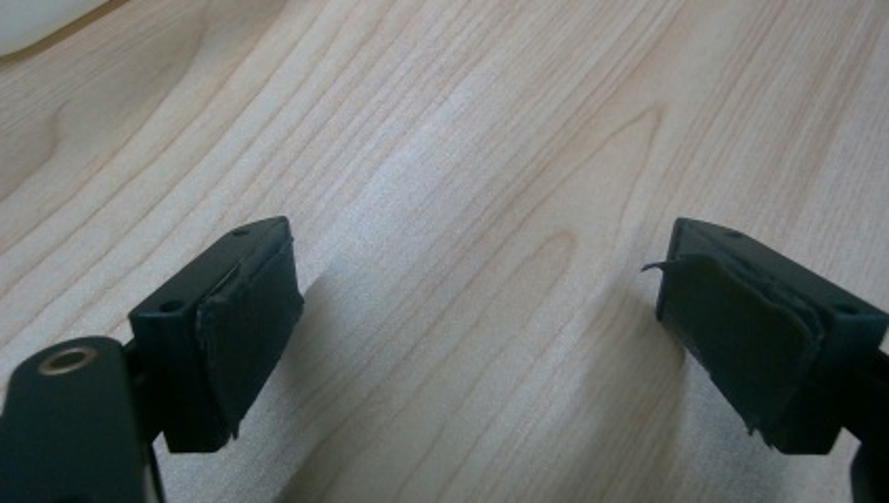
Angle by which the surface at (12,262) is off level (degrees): 0
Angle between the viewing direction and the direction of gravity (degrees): 25
